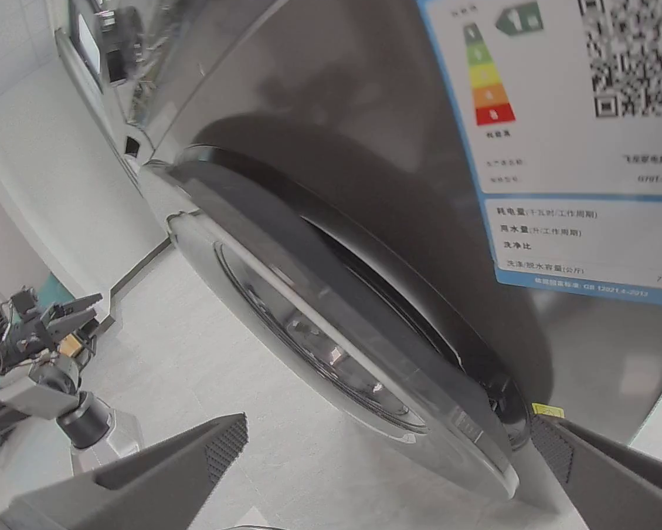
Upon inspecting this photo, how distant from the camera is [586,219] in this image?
0.059 meters

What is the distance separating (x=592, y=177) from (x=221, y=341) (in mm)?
1473

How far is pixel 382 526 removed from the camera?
0.495 metres

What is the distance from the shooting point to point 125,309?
268.6 centimetres

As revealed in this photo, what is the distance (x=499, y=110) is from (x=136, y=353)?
7.400ft

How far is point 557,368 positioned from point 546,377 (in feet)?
0.039

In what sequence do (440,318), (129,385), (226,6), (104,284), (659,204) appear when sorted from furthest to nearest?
(104,284) → (129,385) → (440,318) → (226,6) → (659,204)

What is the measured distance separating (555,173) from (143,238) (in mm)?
3939

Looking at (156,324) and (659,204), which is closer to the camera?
(659,204)

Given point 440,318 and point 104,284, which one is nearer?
point 440,318

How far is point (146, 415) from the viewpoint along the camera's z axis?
1220 mm

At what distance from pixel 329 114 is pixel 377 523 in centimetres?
71.6

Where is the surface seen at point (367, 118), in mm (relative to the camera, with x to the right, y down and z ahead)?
(10, -44, 86)

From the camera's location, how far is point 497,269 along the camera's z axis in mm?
92

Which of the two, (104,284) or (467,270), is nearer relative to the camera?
(467,270)

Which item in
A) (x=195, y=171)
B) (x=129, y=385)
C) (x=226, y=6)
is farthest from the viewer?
(x=129, y=385)

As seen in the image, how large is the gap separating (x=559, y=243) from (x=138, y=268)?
3.984m

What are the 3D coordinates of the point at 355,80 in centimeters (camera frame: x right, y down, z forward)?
(0.5, -5.3, 7.9)

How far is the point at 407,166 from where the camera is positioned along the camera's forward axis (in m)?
0.089

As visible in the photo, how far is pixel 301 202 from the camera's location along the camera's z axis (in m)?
0.138

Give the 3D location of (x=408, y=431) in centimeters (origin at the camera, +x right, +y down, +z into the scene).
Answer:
(8.6, 19.5, 32.0)

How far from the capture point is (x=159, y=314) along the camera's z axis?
6.792ft

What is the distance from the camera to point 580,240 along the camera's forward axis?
0.210 ft
